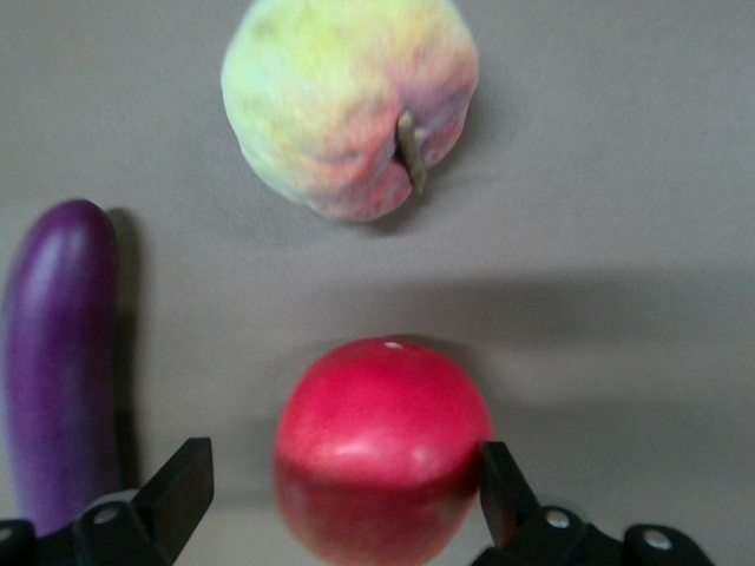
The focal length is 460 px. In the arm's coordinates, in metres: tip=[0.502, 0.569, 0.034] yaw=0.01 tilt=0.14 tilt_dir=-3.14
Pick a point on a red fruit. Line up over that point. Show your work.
Red fruit: at (385, 448)
Spot straight below the gripper: (350, 450)
Offset right in the picture: about 0.016 m
Offset up in the picture: about 0.015 m
Picture right, in the arm's axes = (cos(yaw), sin(yaw)) = (cos(0.01), sin(0.01)) = (1.000, 0.010)
Picture up, in the arm's axes = (-sin(yaw), cos(yaw)) = (-0.010, 1.000)
Move = offset right * picture right + offset up * picture up = 0.016 * (1.000, 0.010) + 0.015 * (-0.010, 1.000) = (0.016, 0.015) m
Target = tip + move = (0.502, 0.569) + (0.016, 0.015) = (0.518, 0.584) m
Distance to move = sqrt(0.016^2 + 0.015^2) = 0.022 m
Already lined up (within 0.02 m)? 0.022 >= 0.02, so no
